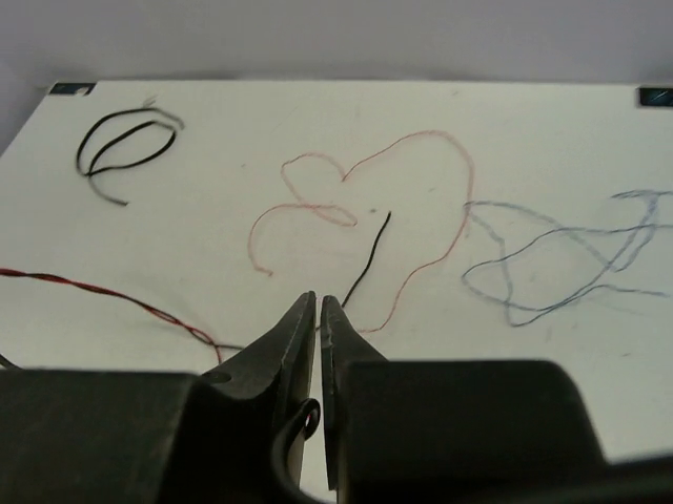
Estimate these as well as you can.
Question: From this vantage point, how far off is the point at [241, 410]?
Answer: 44 mm.

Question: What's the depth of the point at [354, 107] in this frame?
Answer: 580 mm.

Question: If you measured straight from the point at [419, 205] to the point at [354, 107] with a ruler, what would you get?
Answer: 192 mm.

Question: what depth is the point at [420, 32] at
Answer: 515 mm.

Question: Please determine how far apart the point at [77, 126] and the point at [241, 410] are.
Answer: 852 mm.

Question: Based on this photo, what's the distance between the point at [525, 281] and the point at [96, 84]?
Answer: 817 mm.

